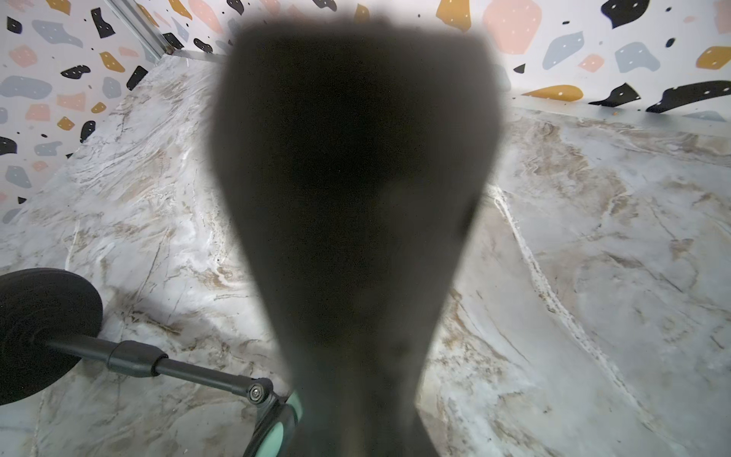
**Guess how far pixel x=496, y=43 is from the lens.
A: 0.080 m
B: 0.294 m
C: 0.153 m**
B

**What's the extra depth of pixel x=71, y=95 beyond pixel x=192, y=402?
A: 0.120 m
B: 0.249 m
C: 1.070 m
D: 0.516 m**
B

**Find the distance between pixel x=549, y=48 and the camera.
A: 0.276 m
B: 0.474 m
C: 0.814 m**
A

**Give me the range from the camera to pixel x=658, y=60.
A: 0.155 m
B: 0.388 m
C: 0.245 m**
C

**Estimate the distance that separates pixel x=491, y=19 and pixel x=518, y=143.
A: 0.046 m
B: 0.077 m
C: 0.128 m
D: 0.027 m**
C

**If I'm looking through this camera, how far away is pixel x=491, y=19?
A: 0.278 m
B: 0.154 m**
A

